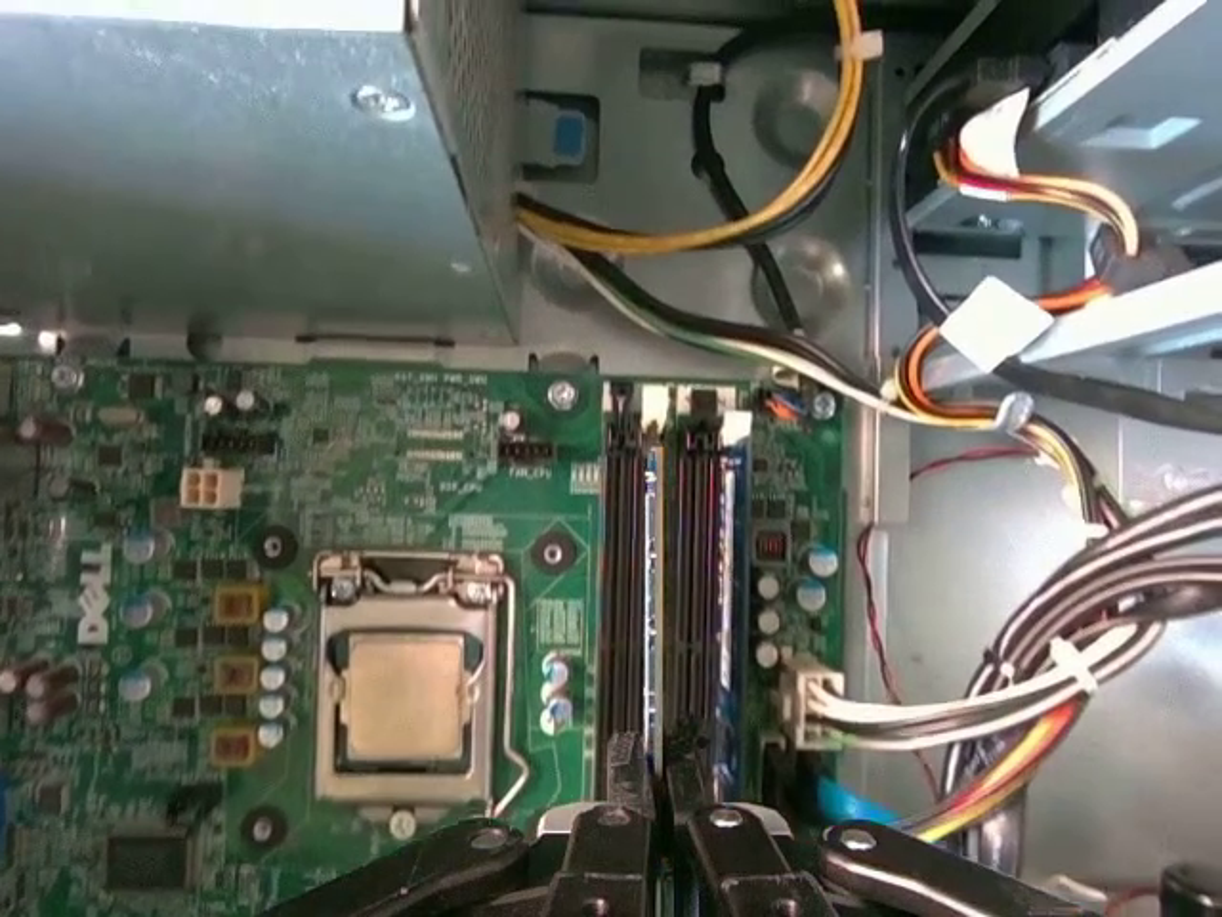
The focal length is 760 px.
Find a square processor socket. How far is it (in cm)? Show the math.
Location: (405, 679)
Edges: (403, 633), (403, 761)
Apparent span = 761 - 633 = 128 px
Physical span ~ 3.4 cm
Distance from the camera = focal length * physical span / apparent span = 760 * 3.4 / 128 = 20.2 cm
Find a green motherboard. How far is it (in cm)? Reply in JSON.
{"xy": [298, 591], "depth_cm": 20.2}
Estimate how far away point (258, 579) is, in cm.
20.2
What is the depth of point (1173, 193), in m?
0.191
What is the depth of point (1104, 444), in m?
0.191
